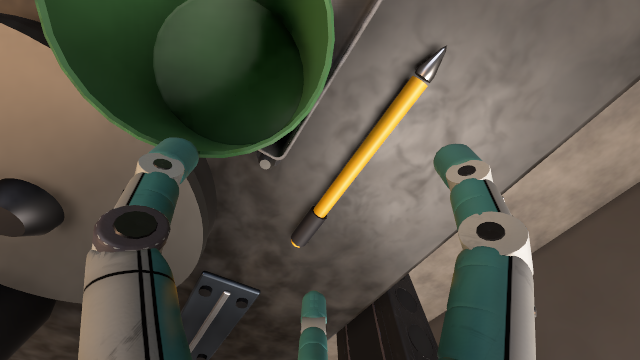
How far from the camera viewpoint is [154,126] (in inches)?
4.71

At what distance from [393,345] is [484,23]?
0.49 meters

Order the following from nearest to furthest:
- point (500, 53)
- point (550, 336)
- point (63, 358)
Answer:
point (500, 53) → point (63, 358) → point (550, 336)

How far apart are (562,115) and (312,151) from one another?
0.24 meters

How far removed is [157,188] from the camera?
0.228 feet

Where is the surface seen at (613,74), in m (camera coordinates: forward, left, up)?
(0.201, -0.258, 0.093)

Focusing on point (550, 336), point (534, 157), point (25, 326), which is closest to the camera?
point (534, 157)

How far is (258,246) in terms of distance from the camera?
302 mm

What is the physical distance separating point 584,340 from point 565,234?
0.56 metres

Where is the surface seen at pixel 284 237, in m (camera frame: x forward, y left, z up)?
(0.294, 0.046, -0.074)

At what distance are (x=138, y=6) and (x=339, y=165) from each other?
0.19 meters

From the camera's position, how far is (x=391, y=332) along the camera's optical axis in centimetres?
44.0

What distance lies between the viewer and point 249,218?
279 millimetres

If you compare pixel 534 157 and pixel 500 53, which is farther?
pixel 534 157

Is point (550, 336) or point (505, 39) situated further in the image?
point (550, 336)

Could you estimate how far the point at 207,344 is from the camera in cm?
41.1

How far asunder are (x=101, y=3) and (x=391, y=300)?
562mm

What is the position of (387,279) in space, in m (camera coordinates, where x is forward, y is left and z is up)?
(0.336, -0.099, -0.147)

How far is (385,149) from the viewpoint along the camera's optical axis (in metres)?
0.23

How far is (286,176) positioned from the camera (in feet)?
0.82

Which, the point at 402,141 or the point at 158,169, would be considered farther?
the point at 402,141

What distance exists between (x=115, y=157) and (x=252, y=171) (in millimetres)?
112

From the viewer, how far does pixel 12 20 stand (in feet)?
0.50
